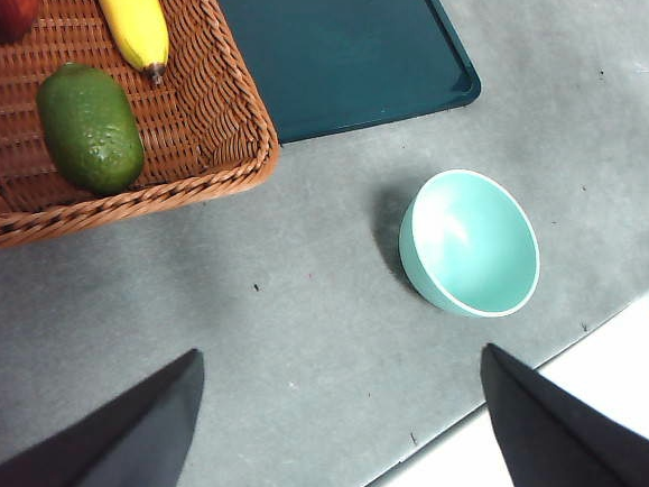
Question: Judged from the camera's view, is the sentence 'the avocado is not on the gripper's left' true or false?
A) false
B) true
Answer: A)

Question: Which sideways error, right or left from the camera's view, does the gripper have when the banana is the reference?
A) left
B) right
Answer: B)

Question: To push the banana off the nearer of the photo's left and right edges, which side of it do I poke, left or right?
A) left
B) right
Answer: B)

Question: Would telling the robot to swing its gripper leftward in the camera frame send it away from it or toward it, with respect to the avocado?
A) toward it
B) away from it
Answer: A)

